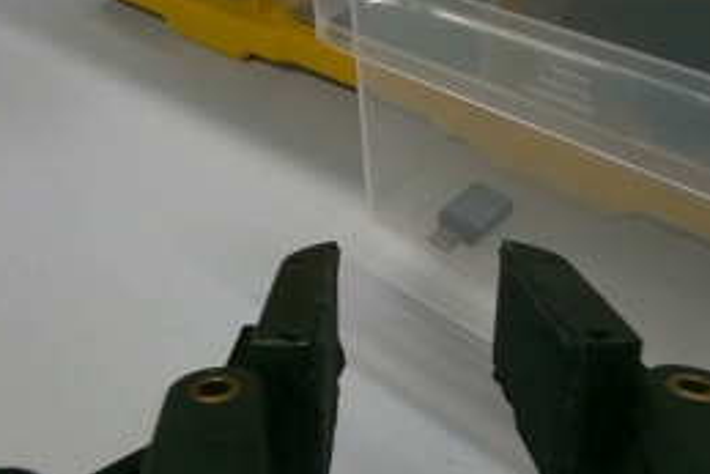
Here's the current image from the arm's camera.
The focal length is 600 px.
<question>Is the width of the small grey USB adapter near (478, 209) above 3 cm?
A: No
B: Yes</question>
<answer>A</answer>
